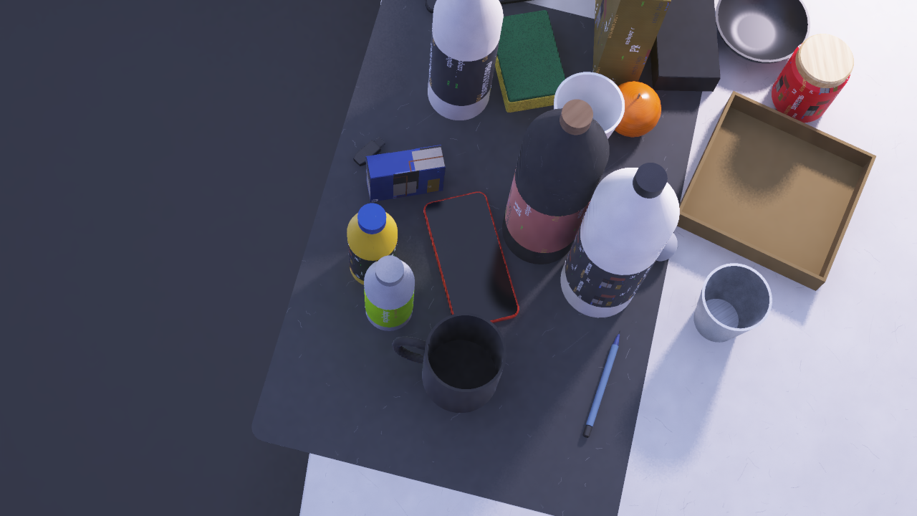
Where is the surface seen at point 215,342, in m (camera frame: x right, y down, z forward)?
(-0.408, 0.142, 2.101)

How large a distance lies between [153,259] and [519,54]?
35.48 inches

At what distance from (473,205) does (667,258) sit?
0.23 metres

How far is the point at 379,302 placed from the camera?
1335 millimetres

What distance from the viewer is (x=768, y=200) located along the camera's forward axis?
4.935 ft

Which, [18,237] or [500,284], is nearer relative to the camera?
[500,284]

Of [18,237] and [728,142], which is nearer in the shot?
[728,142]

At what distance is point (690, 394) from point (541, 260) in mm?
227

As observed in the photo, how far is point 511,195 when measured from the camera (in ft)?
4.50

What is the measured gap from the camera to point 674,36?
1533 mm

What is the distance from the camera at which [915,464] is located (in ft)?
4.63

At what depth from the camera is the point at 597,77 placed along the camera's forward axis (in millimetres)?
1427

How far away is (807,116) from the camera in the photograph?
1.52m

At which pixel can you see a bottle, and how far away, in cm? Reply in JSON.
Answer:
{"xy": [370, 239], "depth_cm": 132.4}

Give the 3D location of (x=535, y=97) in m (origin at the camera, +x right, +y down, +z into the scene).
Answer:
(0.092, -0.192, 1.500)

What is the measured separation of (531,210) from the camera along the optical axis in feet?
4.34

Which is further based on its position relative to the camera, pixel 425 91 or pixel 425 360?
pixel 425 91

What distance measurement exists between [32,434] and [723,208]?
1.19m
